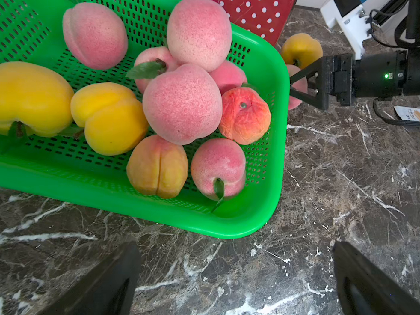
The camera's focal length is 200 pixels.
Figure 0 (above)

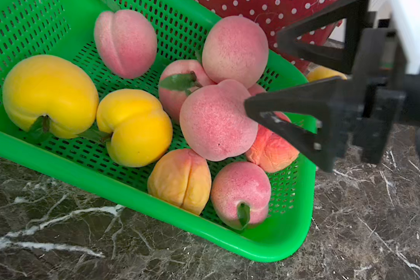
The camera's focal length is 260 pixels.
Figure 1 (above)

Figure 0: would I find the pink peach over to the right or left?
left

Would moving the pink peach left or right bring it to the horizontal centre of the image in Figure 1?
right

